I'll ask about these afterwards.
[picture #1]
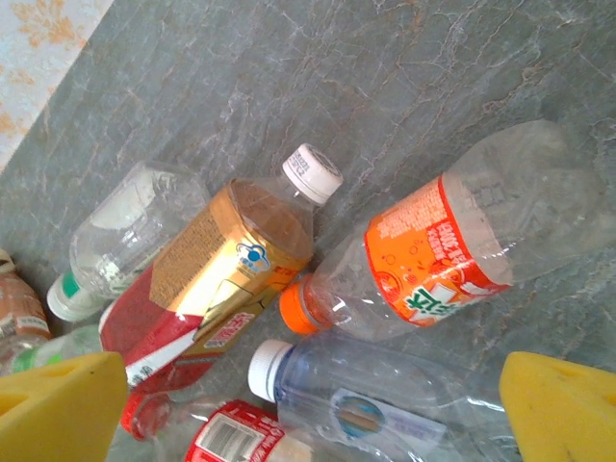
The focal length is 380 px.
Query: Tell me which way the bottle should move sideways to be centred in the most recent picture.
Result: Left
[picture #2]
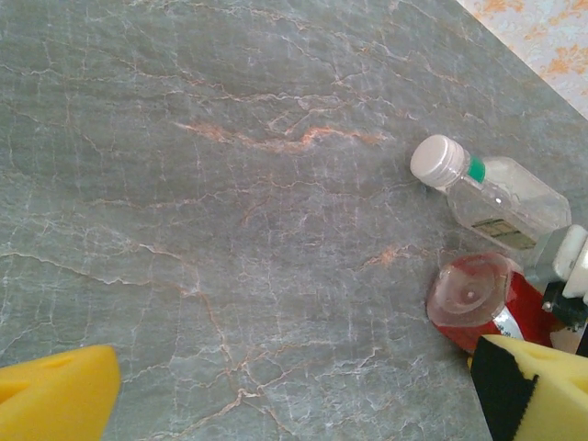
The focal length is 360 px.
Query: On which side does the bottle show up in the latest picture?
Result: Right
